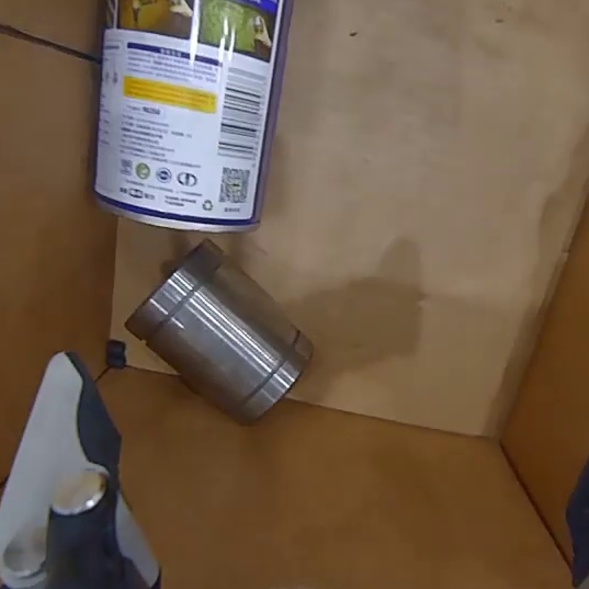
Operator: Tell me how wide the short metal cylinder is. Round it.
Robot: Around 3 in across.
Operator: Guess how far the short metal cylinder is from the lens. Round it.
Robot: 9 in, roughly.
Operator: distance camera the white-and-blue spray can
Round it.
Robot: Maybe 6 in.
